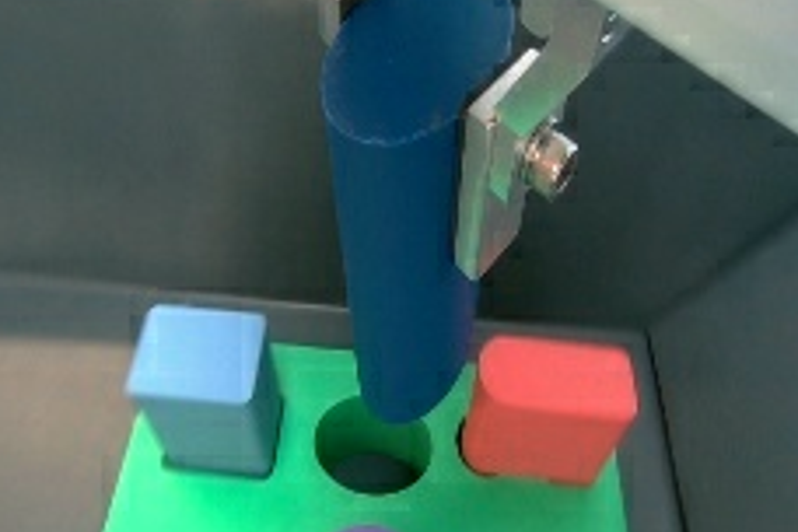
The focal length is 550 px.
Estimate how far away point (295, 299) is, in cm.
35.4
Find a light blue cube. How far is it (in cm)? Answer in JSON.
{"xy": [201, 390], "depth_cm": 21.1}
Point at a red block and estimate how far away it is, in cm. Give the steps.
Position in the image: (554, 407)
Edge pixels: (473, 400), (630, 419)
Size in pixels = √((630 − 473)² + (419 − 400)²) = 158 px
Real size ≈ 6.1 cm
Depth = focal length × real size ÷ size in pixels = 550 × 6.1 ÷ 158 = 21.2 cm
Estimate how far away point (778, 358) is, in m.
0.28
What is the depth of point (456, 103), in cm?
11.3
